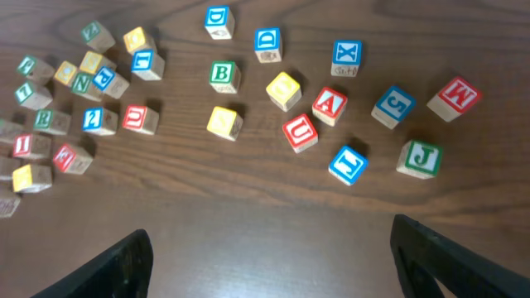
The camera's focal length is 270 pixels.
Question: What is the Euclidean distance between the yellow block at (224,117) and the red-faced block at (299,129)? Roughly is fine.
Answer: 4 inches

Question: Wider than 0.5 inches? I mean the red-faced block at (299,129). Return a boolean.
Answer: true

Question: How far back from the lens is the red-faced block at (299,129)? Roughly is fine.
Answer: 12 inches

